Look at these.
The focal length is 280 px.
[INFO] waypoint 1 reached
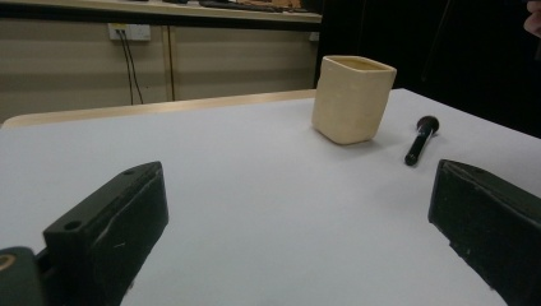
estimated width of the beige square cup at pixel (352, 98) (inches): 3.8
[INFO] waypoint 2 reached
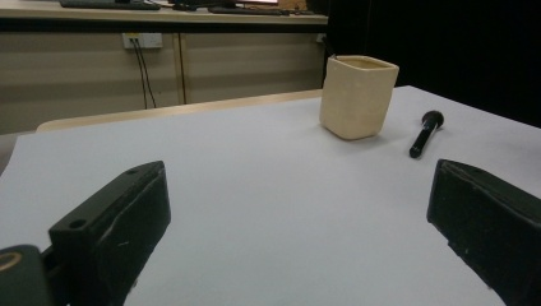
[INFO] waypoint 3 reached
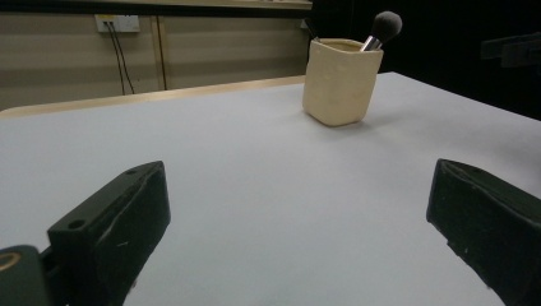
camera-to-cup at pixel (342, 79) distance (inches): 14.3
